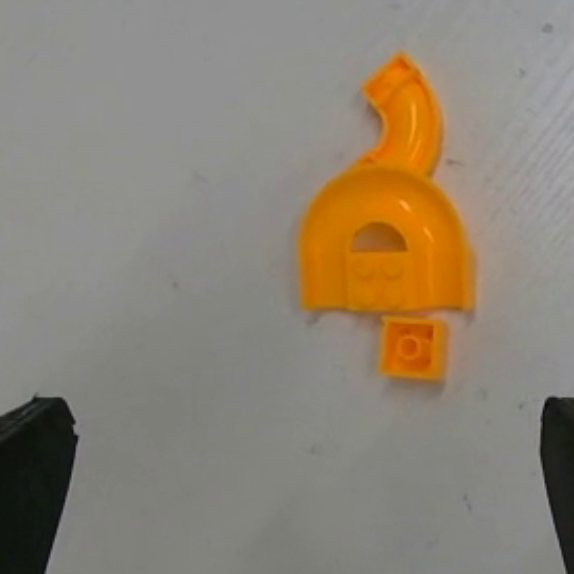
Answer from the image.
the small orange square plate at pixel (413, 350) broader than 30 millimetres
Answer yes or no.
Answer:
No
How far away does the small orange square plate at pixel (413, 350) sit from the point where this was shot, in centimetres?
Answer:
The small orange square plate at pixel (413, 350) sits about 21.9 centimetres away.
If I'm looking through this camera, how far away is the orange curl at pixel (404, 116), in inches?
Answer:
Roughly 8.7 inches.
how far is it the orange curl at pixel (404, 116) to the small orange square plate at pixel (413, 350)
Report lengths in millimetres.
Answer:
approx 63 millimetres
